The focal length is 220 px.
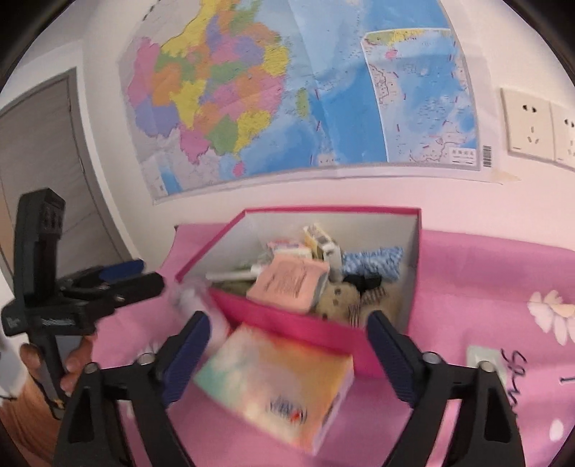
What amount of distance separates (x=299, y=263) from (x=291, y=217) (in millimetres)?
117

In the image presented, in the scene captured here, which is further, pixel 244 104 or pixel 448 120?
pixel 244 104

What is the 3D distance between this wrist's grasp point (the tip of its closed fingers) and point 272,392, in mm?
79

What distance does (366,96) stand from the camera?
0.22 meters

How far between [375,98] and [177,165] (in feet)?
1.65

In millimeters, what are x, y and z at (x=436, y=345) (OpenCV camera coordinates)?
(157, 102, 183)

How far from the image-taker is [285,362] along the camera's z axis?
0.17 metres

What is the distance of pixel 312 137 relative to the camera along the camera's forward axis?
11.61 inches

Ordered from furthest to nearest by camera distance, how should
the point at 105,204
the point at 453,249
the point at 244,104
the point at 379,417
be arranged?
the point at 105,204 > the point at 244,104 > the point at 453,249 > the point at 379,417

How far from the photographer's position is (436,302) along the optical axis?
224 millimetres

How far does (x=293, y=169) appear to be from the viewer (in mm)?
345

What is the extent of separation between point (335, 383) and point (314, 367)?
2.3 cm

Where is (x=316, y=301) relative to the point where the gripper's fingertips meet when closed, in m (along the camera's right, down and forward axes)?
(0.025, 0.012, 0.075)

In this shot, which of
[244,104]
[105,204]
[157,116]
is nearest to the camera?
[244,104]

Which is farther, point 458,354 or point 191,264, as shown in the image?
point 191,264

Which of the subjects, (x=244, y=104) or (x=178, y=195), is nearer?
(x=244, y=104)

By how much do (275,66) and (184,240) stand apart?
49.0 centimetres

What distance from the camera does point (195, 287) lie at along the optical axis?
8.05 inches

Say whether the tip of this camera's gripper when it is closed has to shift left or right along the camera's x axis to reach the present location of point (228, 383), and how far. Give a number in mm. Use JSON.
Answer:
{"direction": "left", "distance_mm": 54}

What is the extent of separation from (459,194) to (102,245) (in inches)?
63.51

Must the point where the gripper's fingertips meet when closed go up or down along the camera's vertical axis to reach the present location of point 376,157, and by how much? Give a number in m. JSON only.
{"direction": "up", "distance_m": 0.161}

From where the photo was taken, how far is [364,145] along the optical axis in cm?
26.3

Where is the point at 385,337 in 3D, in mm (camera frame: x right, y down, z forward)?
(41, 37, 83)

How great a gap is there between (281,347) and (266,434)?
0.09m

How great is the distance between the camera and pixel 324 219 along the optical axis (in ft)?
1.01

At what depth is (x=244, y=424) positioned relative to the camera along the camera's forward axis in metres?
0.17

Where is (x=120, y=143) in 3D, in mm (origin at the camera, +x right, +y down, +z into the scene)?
(-714, -452, 653)
